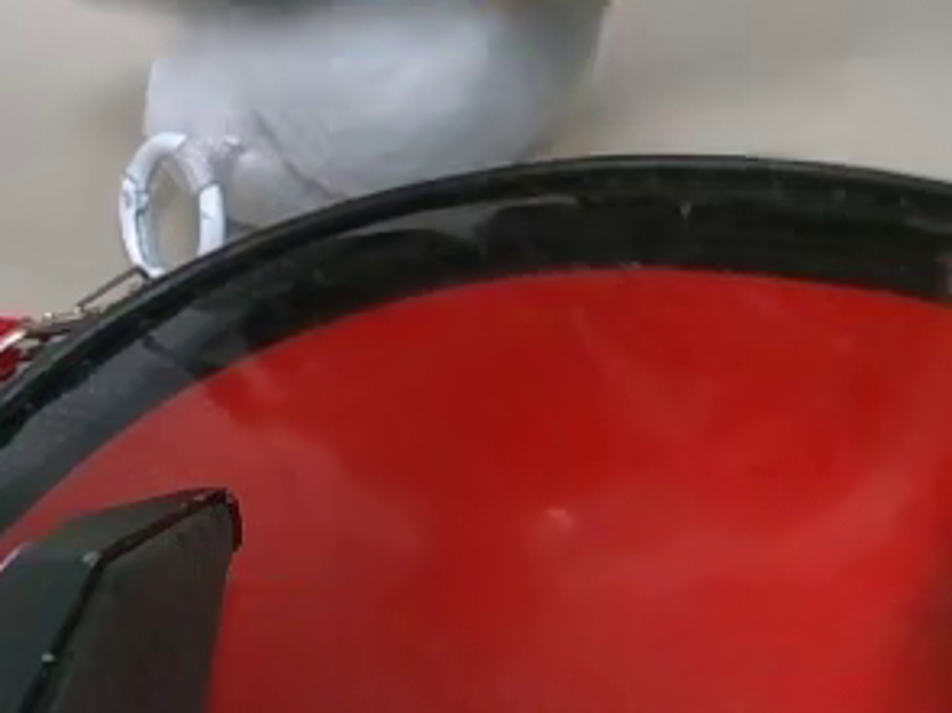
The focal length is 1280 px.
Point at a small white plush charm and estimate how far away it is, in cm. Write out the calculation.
Location: (434, 56)
Edges: (140, 149), (608, 2)
Size in the image = sqrt((608 - 140)**2 + (149 - 2)**2) = 491 px
True size ~ 6.5 cm
Depth = focal length * true size / size in the image = 1280 * 6.5 / 491 = 16.9 cm
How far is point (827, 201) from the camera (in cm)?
13.9
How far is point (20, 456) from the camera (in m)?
0.12
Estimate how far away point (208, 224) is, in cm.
15.8
